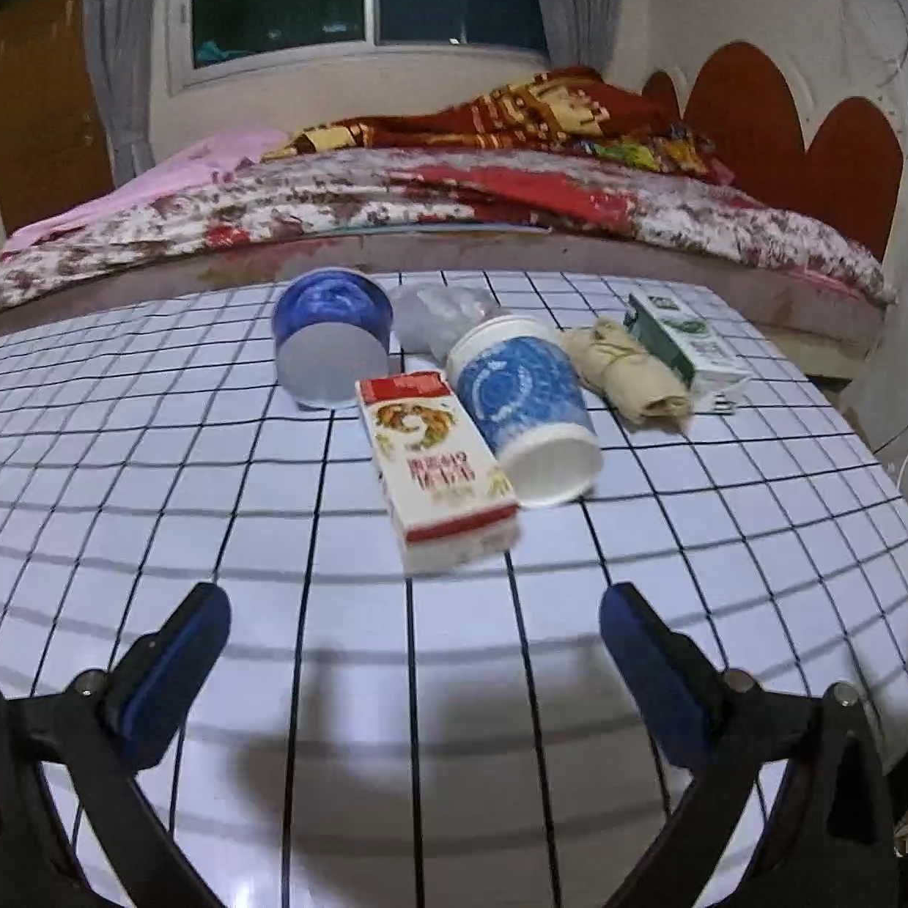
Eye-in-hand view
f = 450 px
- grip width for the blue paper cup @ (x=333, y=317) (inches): 2.6
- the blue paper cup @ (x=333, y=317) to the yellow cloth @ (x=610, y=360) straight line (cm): 17.1
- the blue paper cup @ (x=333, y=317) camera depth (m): 0.236
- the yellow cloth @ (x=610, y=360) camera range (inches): 10.3
